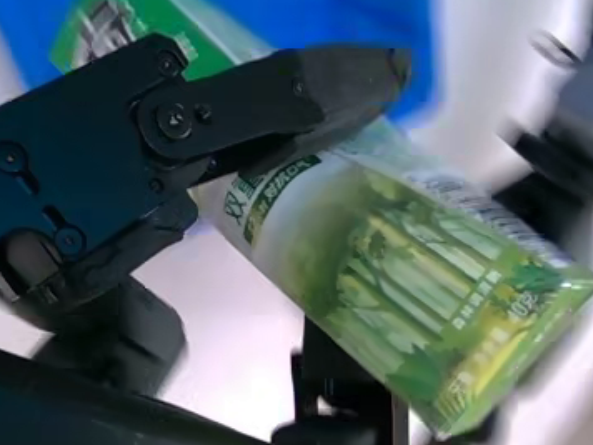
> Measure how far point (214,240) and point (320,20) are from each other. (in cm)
13.1
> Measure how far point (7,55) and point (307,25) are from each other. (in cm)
14.8
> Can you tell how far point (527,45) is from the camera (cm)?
43.4
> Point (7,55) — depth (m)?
0.278
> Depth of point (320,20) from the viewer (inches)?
13.8
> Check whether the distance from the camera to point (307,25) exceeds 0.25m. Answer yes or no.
Yes
